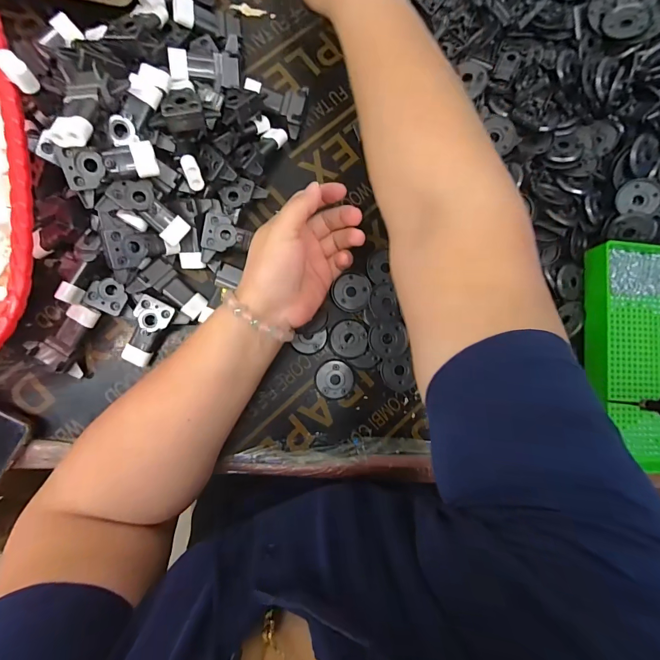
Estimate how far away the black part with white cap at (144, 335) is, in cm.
34.2
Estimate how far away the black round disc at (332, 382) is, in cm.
37.3
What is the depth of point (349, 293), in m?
0.378
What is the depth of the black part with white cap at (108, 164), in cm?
28.5
